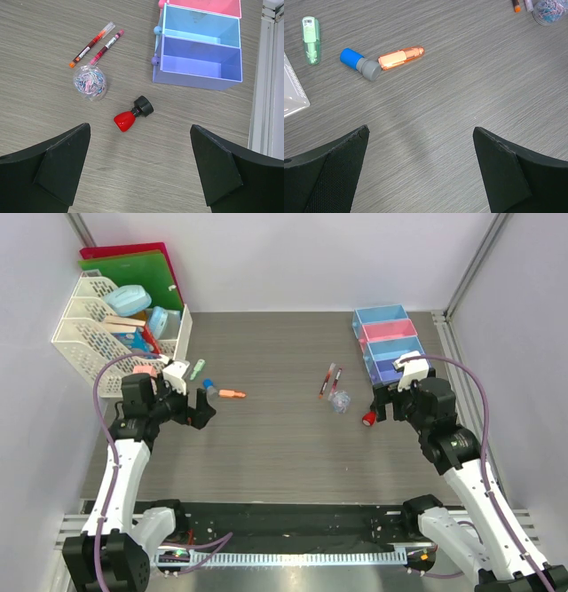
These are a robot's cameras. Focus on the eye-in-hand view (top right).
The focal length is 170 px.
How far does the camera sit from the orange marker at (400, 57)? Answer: 0.310 m.
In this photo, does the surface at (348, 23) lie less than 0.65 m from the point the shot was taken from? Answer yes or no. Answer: Yes.
